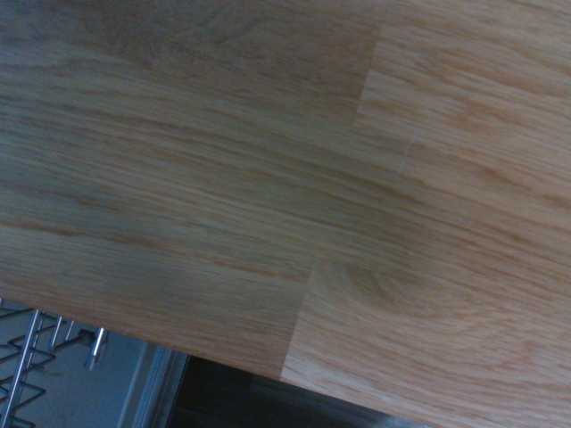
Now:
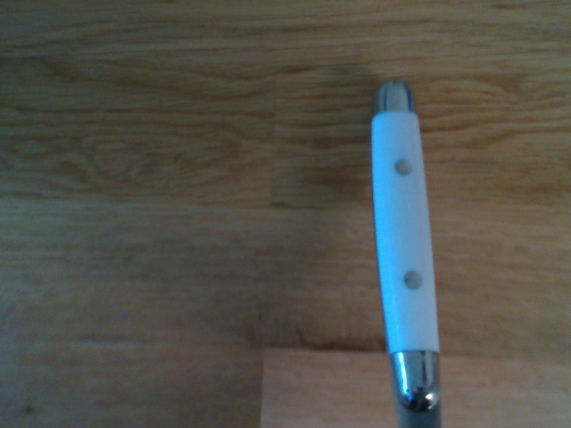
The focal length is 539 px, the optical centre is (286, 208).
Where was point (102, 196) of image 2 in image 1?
out of view
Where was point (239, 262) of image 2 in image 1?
out of view
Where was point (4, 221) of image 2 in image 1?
out of view
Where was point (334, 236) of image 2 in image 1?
out of view
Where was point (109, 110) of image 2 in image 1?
out of view
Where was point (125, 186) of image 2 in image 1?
out of view
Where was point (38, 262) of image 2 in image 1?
out of view
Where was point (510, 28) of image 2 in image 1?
out of view
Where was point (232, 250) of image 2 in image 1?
out of view
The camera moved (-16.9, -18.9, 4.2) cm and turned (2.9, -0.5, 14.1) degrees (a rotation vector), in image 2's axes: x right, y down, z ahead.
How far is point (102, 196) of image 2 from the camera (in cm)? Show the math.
Same point in image 1: out of view, so can't triangulate
Depth ≈ 18.1 cm
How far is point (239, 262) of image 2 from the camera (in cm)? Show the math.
Same point in image 1: out of view, so can't triangulate
Depth ≈ 18.0 cm
